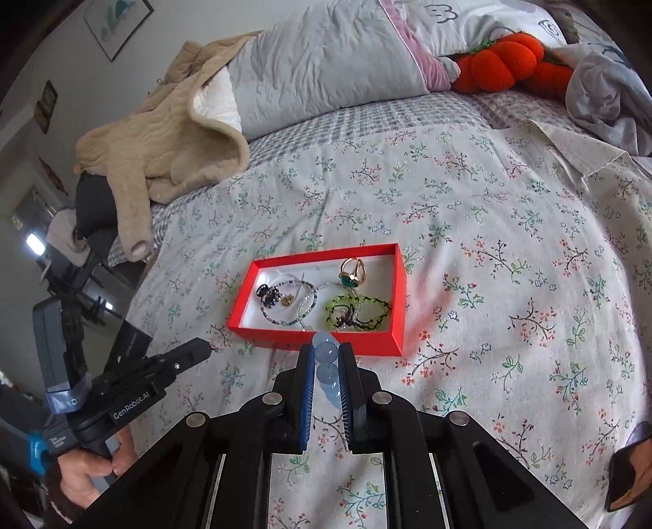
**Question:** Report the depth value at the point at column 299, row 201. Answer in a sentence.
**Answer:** The point at column 299, row 201 lies at roughly 453 millimetres from the camera.

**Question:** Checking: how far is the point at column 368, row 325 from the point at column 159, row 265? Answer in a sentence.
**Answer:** The Euclidean distance from the point at column 368, row 325 to the point at column 159, row 265 measures 625 millimetres.

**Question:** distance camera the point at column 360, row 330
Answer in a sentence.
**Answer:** The camera sees the point at column 360, row 330 at a depth of 213 millimetres.

